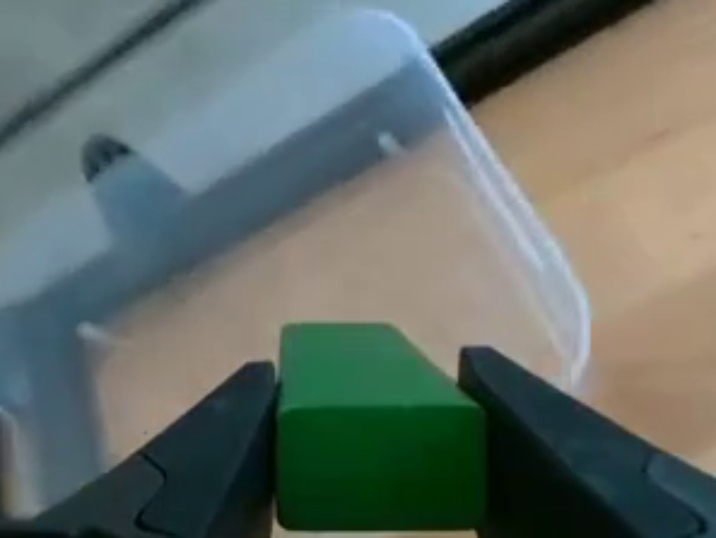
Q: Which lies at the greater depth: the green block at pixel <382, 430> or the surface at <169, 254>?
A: The surface at <169, 254>.
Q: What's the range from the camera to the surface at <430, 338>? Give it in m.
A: 0.280 m.
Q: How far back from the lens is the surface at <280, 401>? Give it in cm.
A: 9.2 cm.
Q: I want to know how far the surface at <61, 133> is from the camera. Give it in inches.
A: 66.7 in.
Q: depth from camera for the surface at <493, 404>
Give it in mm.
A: 91 mm.
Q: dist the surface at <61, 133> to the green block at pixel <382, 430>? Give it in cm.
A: 176.8 cm.
